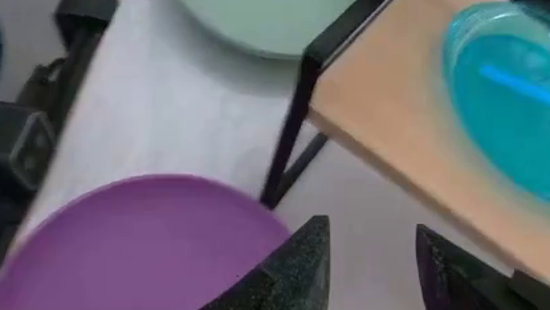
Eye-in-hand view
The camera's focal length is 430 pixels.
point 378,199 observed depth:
36.2 cm.
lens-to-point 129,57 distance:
37.4 cm.
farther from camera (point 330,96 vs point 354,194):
Point 354,194.
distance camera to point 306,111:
21.6 cm.
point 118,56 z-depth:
37.2 cm.
